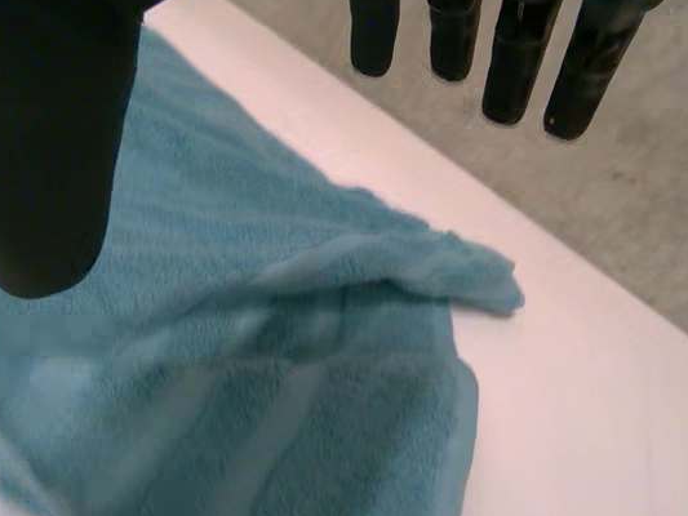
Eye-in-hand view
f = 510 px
Along the viewing direction, how far away is the surface at (580, 218)? Answer: 0.645 m.
Report the depth value at the surface at (560, 205). Answer: Approximately 0.651 m.
Is the surface at (611, 161) at less than 0.5 m from the camera? Reply YES or NO. Answer: NO
Give me the depth of the surface at (633, 150). Answer: It's roughly 0.594 m from the lens.
I'd like the distance from the camera to the surface at (560, 168). Answer: 0.637 m, roughly.
The surface at (421, 62) — depth? Answer: 0.676 m or so.
The surface at (589, 200) is how far from the camera? Answer: Roughly 0.634 m from the viewpoint.
How much is the distance from the surface at (560, 205) to the surface at (580, 218)? Answer: Approximately 0.029 m.
